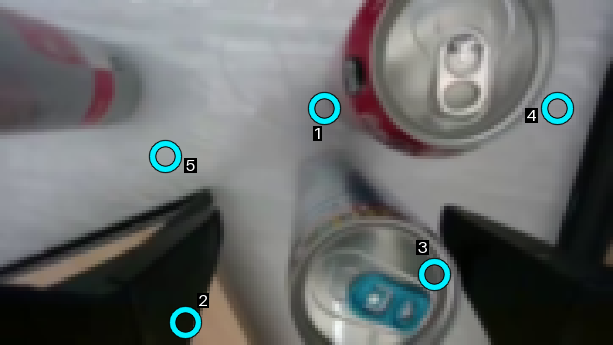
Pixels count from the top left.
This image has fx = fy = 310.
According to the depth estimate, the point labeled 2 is 7.7 cm from the camera.
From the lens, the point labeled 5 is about 22.0 cm away.
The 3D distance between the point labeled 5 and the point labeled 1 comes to 11.7 cm.
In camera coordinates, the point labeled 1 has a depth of 21.0 cm.
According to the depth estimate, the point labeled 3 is 9.5 cm from the camera.
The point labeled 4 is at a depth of 20.7 cm.
